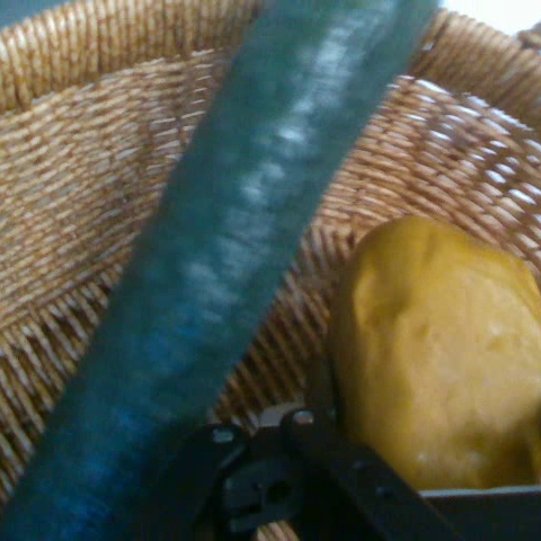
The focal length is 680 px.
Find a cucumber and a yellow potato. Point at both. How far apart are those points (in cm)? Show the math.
Cucumber: pixel (224, 271), depth: about 15.1 cm
Yellow potato: pixel (443, 349), depth: about 14.8 cm
Offset in the image plane: about 5.1 cm
Depth offset = 15.1 - 14.8 = 0.3 cm
Distance = sqrt(offset in the image plane^2 + depth offset^2) = sqrt(5.1^2 + 0.3^2) = 5.1 cm
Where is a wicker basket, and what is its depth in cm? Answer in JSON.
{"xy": [44, 204], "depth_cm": 20.7}
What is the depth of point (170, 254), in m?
0.15
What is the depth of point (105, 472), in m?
0.15
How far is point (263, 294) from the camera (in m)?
0.16
